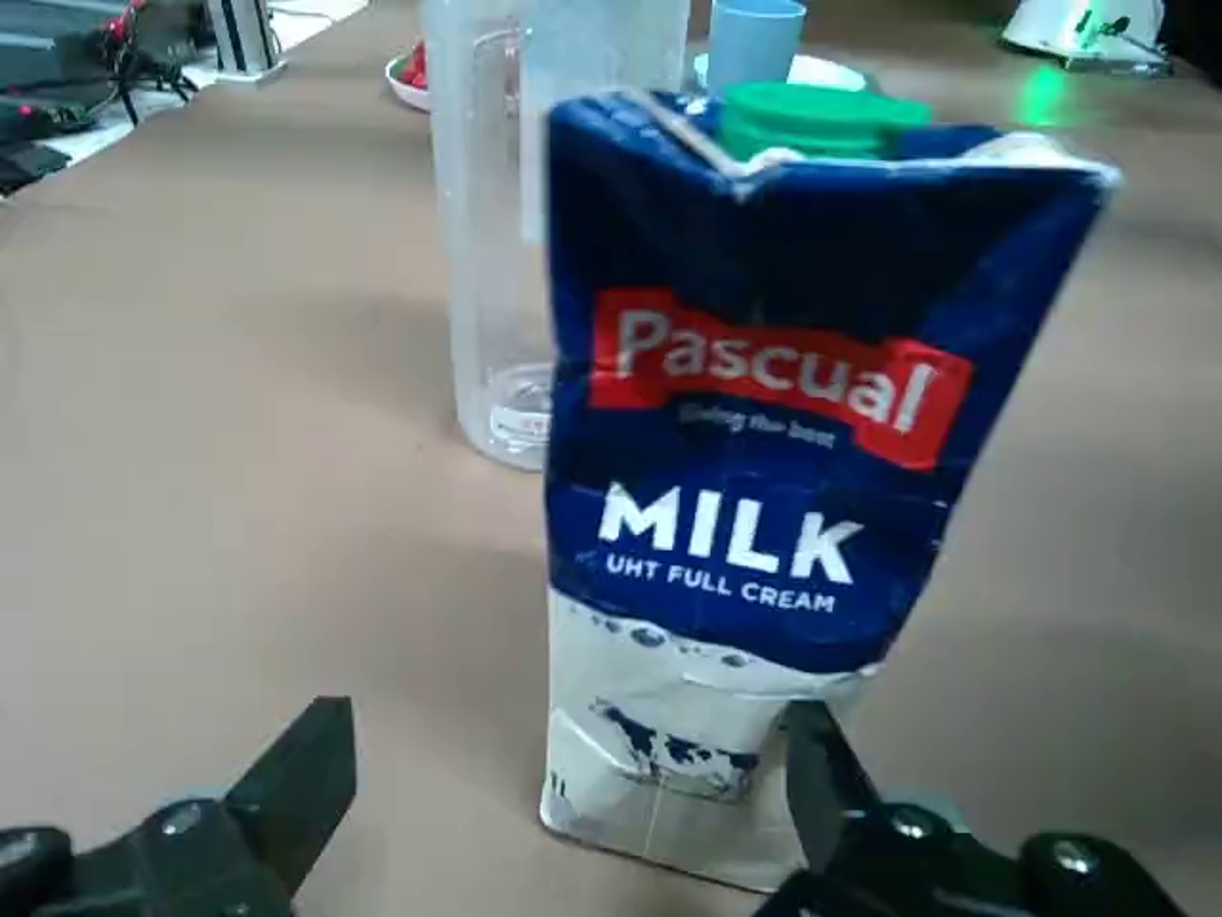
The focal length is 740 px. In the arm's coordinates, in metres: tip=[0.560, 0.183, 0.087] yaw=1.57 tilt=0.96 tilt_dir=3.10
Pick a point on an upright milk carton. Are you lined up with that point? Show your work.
Upright milk carton: pixel (745, 476)
Spot straight below the gripper: (572, 814)
Error right in the image ~ 0.027 m
Error up in the image ~ 0.009 m
Image right, in the arm's axes = (cos(yaw), sin(yaw)) = (cos(1.57), sin(1.57)) = (0.001, 1.000)
Image up, in the arm's axes = (-sin(yaw), cos(yaw)) = (-1.000, 0.001)
Move = error right * image right + error up * image up = 0.027 * (0.001, 1.000) + 0.009 * (-1.000, 0.001) = (-0.009, 0.027) m
New position = tip + move = (0.560, 0.183) + (-0.009, 0.027) = (0.551, 0.210) m
Length of the move = sqrt((-0.009)**2 + 0.027**2) = 0.028 m
Lined up (within 0.02 m)? 0.028 >= 0.02, so no
